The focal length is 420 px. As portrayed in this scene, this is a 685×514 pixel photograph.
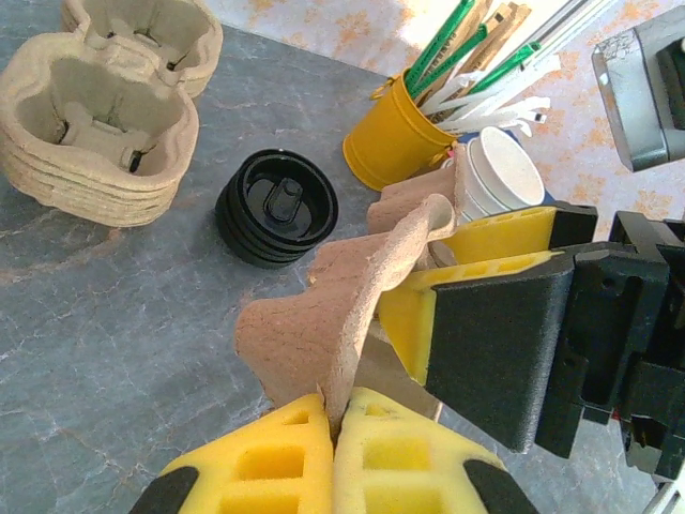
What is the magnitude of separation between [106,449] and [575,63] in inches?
33.18

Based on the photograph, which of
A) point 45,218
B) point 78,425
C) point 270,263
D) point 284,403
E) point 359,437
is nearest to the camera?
point 359,437

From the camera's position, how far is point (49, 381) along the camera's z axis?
0.256 meters

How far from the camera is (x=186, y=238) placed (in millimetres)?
349

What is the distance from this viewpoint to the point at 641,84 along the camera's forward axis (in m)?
0.116

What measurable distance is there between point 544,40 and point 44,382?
849 millimetres

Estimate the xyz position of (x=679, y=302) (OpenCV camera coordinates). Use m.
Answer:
(0.090, 0.012, 0.110)

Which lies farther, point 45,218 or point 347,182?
point 347,182

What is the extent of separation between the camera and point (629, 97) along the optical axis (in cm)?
11.9

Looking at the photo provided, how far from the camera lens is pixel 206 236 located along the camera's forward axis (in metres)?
0.361

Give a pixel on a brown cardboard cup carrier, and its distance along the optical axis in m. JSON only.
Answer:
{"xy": [321, 321], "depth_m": 0.100}

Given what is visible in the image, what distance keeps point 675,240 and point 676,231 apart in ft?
0.076

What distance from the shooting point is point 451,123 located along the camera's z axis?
46.1 centimetres

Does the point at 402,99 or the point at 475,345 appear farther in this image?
the point at 402,99

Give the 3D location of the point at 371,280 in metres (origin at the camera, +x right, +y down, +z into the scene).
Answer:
(0.008, 0.005, 0.093)

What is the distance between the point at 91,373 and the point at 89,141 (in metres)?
0.156

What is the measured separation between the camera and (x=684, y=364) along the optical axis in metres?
0.109

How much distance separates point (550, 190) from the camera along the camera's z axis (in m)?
0.753
